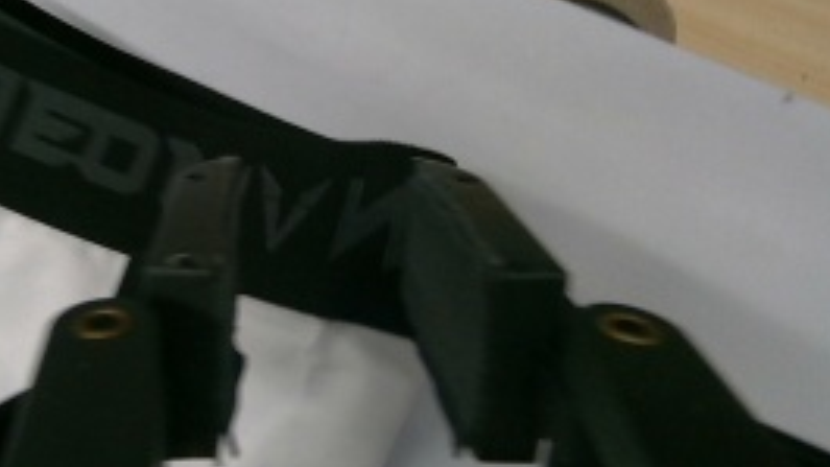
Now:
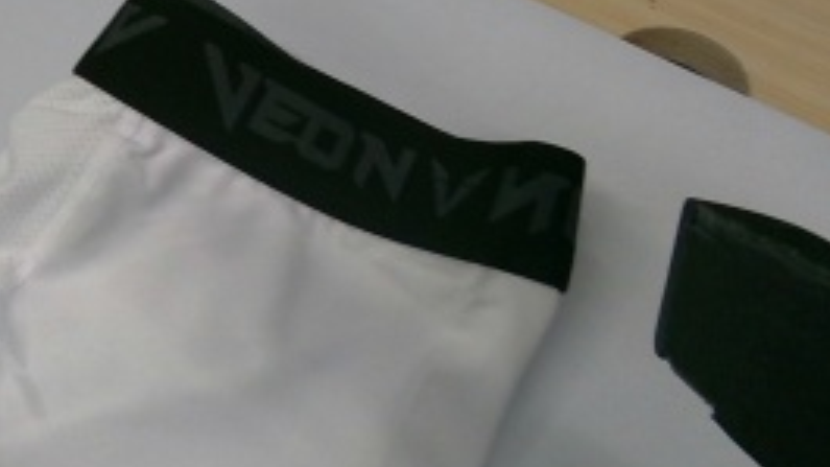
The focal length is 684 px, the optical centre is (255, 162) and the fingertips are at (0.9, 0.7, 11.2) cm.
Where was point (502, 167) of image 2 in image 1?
[345, 178]
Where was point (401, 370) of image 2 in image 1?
[236, 460]
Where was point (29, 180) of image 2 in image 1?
out of view
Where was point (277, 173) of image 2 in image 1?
[55, 207]
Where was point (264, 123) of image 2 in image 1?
[32, 141]
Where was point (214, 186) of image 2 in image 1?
out of view
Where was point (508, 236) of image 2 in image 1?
[352, 277]
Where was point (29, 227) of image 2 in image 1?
out of view
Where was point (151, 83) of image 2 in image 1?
out of view
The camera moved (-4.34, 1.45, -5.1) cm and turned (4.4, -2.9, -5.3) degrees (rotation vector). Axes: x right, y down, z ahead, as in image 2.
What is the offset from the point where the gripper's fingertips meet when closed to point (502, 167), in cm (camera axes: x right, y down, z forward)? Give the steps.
Match in image 1: (345, 178)
Lens distortion: small
Corrected for the turn = (345, 178) rotated by (-4.4, 2.9, 5.3) degrees = (377, 241)
Parallax in x = 377 − 502 = -125 px
Pixels from centre = 377 − 255 = 122 px
Depth = (focal length × move right − pixels from centre × move ahead) / parallax = (684 × (-4.34) − 122 × (-5.1)) / (-125) = (-2968.56 − (-622.2)) / (-125) = -2346.36 / (-125) = 18.8 cm
Right of the camera = (x − centre x) × depth / focal length = (502 − 255) × 18.8 / 684 = 6.8 cm
Down from the camera = (y − centre y) × depth / focal length = (167 − 162) × 18.8 / 684 = 0.1 cm
From the fingertips = (right, down, depth) − fingertips = (6.8, 0.1, 18.8) − (0.9, 0.7, 11.2) = (5.9, -0.6, 7.6) cm
Between the fingers? no
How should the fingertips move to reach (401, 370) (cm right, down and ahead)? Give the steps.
Match in image 1: (236, 460)
Lens distortion: small
Corrected for the turn = (236, 460) rotated by (-4.4, 2.9, 5.3) degrees = (240, 523)
Parallax in x = 240 − 401 = -161 px
Pixels from centre = 240 − 255 = -15 px
Depth = (focal length × move right − pixels from centre × move ahead) / parallax = (684 × (-4.34) − (-15) × (-5.1)) / (-161) = (-2968.56 − 76.5) / (-161) = -3045.06 / (-161) = 18.9 cm
Right of the camera = (x − centre x) × depth / focal length = (401 − 255) × 18.9 / 684 = 4.0 cm
Down from the camera = (y − centre y) × depth / focal length = (370 − 162) × 18.9 / 684 = 5.7 cm
From the fingertips = (right, down, depth) − fingertips = (4.0, 5.7, 18.9) − (0.9, 0.7, 11.2) = (3.1, 5.0, 7.7) cm
Between the fingers? no
